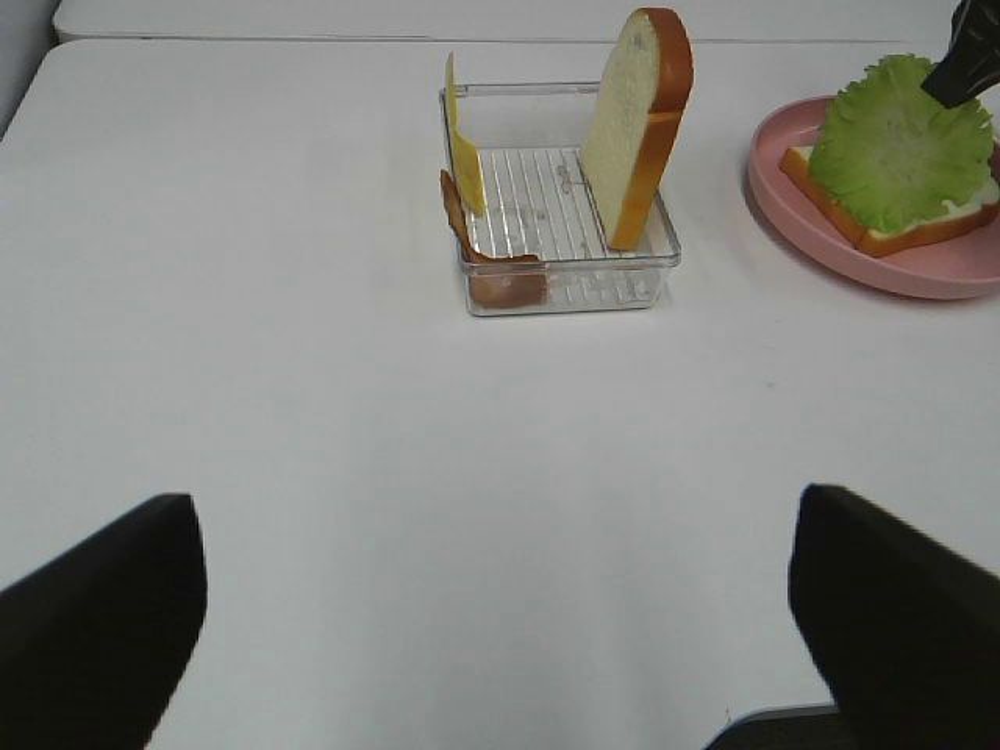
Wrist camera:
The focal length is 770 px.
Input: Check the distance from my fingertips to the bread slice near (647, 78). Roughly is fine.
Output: Approximately 39 cm.
